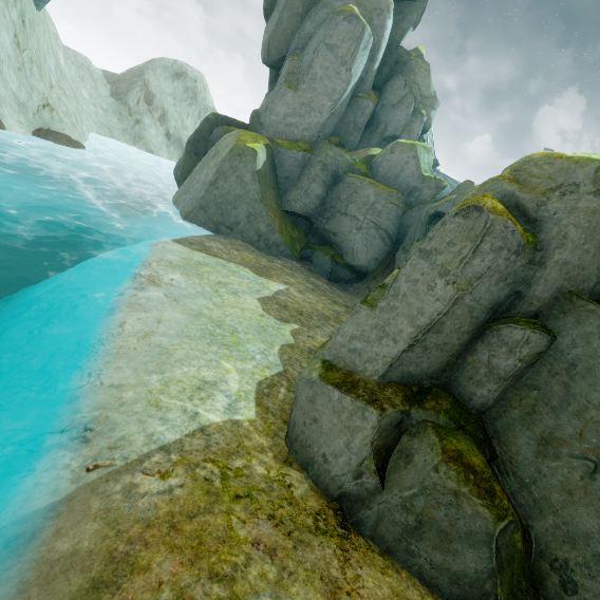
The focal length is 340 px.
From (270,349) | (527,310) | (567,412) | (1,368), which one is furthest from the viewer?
(270,349)

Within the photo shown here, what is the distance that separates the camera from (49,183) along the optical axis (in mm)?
21329

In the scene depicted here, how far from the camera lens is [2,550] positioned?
11.5ft

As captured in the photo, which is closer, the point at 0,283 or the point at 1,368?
the point at 1,368

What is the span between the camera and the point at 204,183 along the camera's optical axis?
19013mm

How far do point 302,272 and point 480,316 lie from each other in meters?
14.3

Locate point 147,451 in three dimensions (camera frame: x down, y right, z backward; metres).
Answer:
(2.12, -2.14, -4.69)

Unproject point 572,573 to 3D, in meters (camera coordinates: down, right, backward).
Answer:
(2.97, 2.96, -3.71)

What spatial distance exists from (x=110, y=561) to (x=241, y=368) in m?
4.35

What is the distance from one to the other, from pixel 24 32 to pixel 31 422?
29.1 metres

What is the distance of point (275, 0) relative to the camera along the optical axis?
23.0 m

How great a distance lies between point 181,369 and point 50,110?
27.5m

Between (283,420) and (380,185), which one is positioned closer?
(283,420)

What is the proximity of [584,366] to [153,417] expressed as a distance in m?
6.02

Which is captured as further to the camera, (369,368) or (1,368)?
(1,368)

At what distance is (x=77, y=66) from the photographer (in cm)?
4014

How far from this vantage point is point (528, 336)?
450cm

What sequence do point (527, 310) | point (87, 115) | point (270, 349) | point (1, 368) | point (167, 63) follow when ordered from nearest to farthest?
point (527, 310) < point (1, 368) < point (270, 349) < point (87, 115) < point (167, 63)

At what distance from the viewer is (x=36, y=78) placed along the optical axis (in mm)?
23105

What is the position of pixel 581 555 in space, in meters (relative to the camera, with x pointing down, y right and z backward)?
(2.77, 3.06, -3.71)

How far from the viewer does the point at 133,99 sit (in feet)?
145

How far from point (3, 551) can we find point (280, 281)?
12421 millimetres

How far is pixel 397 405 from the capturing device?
4.80 meters
